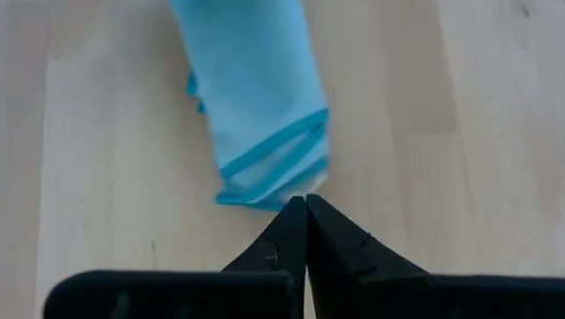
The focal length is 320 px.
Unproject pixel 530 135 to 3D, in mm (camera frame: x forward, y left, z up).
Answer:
(216, -167, 16)

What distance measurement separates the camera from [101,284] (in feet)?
0.111

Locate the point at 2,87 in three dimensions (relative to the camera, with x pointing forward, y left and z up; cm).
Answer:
(21.1, 19.2, 4.9)

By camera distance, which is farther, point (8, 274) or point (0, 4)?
point (0, 4)

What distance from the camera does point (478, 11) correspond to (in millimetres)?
231

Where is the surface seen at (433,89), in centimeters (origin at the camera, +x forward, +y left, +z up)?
(22.0, -10.4, 4.8)

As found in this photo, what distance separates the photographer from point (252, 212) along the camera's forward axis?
202 millimetres

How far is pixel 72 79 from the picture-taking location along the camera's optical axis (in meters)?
0.213

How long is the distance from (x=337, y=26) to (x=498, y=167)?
0.476 feet

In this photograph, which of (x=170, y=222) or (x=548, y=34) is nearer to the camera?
(x=170, y=222)

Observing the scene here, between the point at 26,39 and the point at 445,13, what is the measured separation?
0.300 metres

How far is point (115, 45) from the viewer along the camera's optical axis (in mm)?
218

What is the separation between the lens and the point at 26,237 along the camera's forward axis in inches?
7.66

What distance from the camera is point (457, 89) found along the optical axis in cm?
22.0

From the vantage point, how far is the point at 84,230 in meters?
0.197

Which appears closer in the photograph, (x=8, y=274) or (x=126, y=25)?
(x=8, y=274)

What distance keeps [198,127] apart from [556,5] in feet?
0.893

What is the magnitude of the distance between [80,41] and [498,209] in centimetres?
30.5

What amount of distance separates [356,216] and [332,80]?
0.303 ft

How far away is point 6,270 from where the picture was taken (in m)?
0.190

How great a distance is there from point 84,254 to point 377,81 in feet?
0.727
